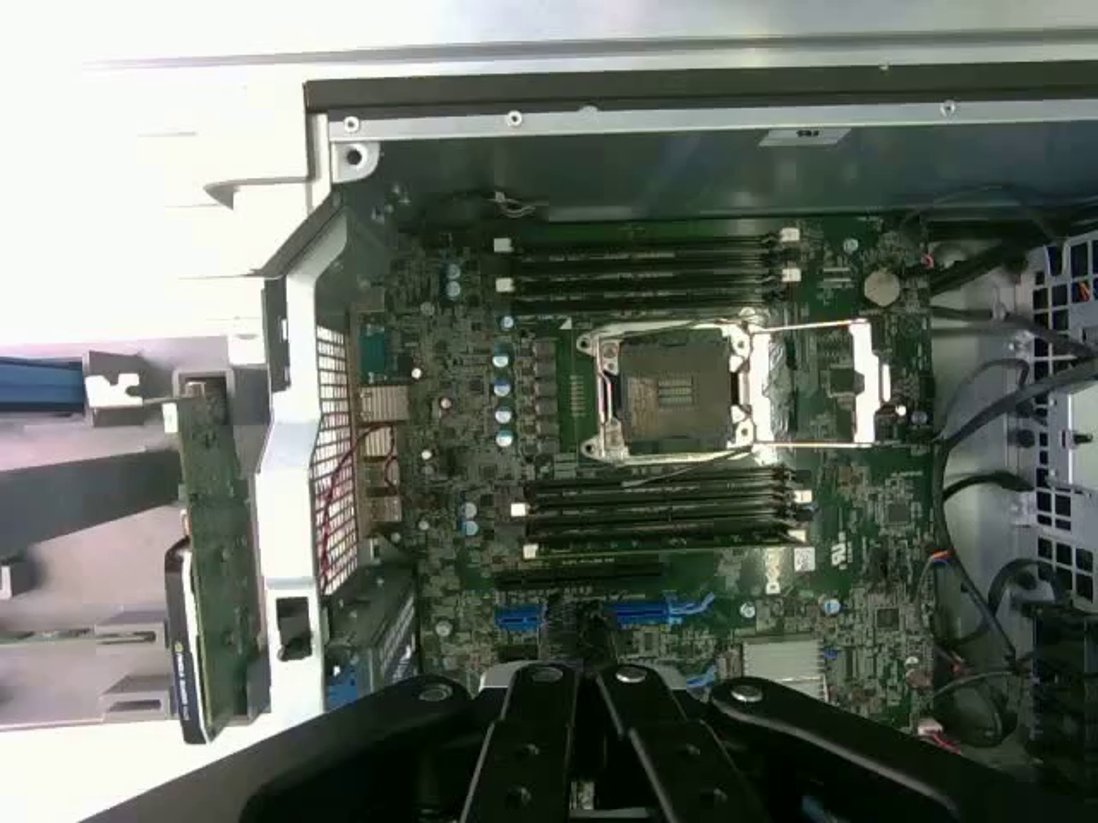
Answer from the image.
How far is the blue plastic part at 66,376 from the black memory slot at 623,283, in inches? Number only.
10.8

